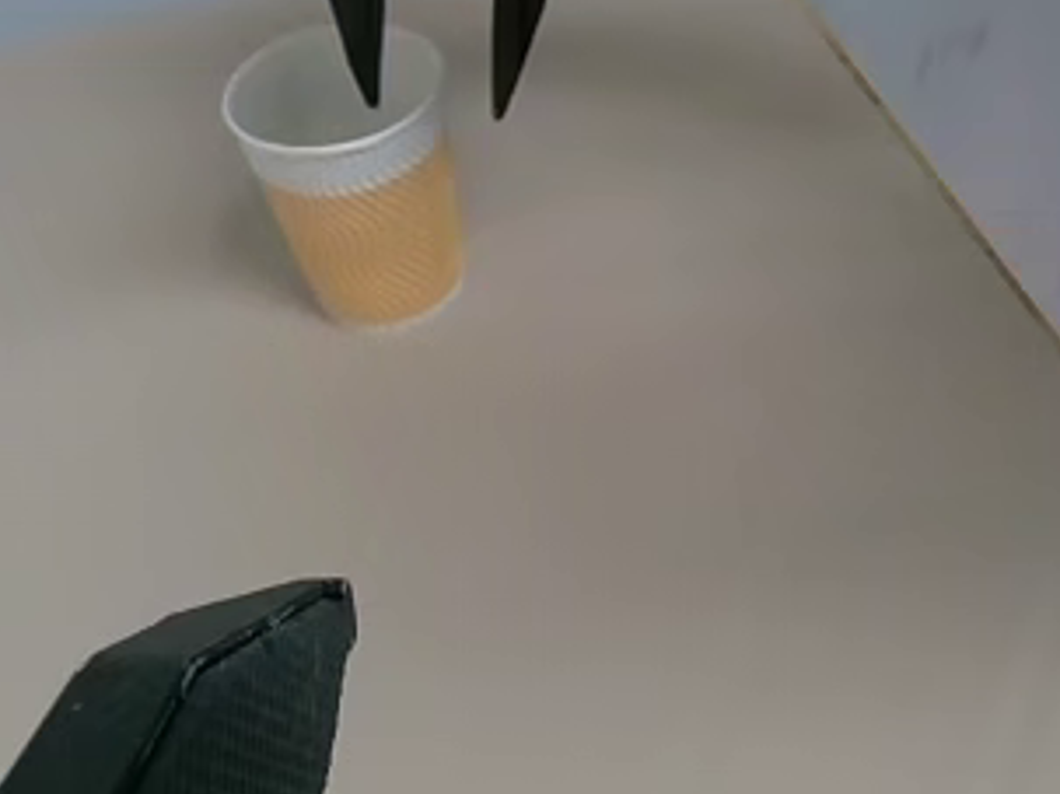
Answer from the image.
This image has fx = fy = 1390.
Query: Judging by the image, how wide do you think the paper cup @ [358, 180] is? Roughly is fine.
Result: 6 cm
Query: How much does the paper cup @ [358, 180] measure along its longest side? Roughly is fine.
Result: 10 cm
Query: Say the depth of the paper cup @ [358, 180]. Roughly is fine.
Result: 41 cm
